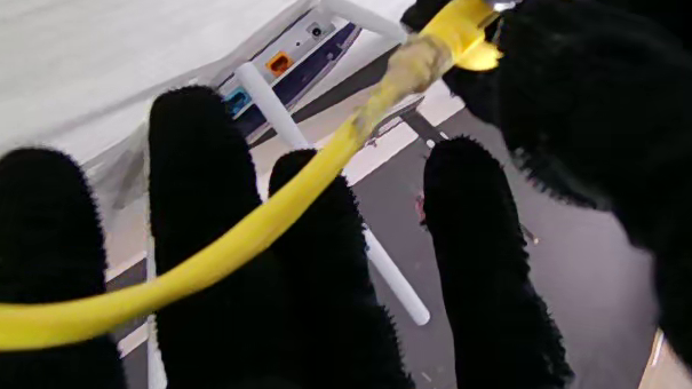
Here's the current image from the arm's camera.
Relative to the camera, the point at x=12, y=37 sits at a depth of 22.7 cm.
Seen from the camera, the point at x=586, y=271 lies at a depth of 88.4 cm.
The depth gap between the point at x=252, y=102 and the farther point at x=117, y=228 is 11.9 cm.
